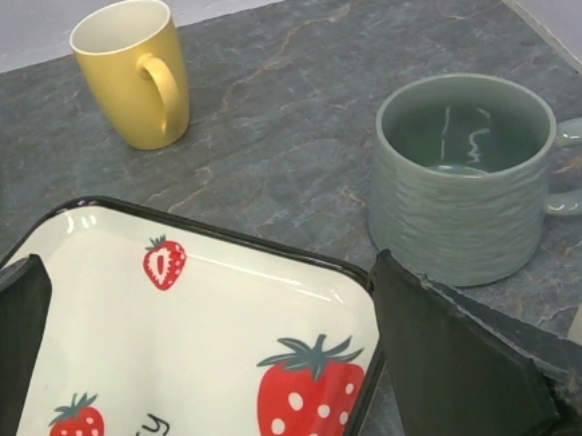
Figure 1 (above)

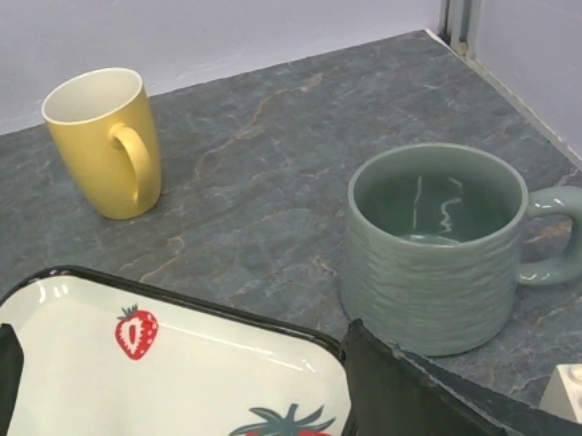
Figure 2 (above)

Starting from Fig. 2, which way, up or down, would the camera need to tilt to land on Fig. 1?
Down

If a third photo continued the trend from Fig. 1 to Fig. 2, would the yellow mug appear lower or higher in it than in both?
Lower

